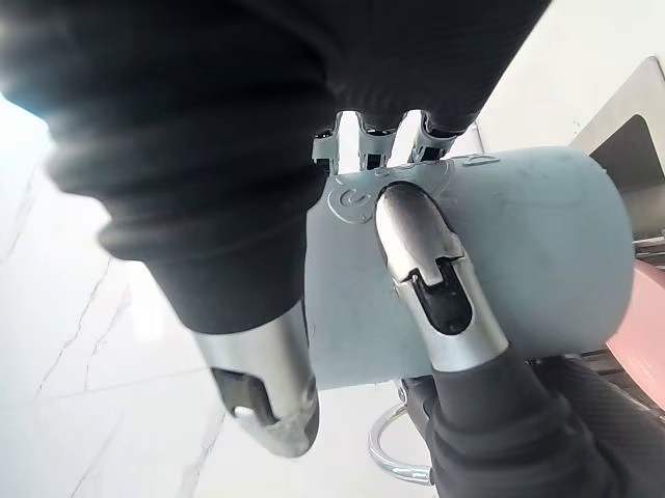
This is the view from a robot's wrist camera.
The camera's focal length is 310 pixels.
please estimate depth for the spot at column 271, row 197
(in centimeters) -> 5.2
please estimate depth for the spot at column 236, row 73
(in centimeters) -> 4.2
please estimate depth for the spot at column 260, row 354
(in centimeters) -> 6.6
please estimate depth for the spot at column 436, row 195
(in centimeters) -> 10.2
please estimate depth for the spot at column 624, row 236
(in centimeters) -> 9.9
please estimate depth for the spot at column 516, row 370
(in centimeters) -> 8.2
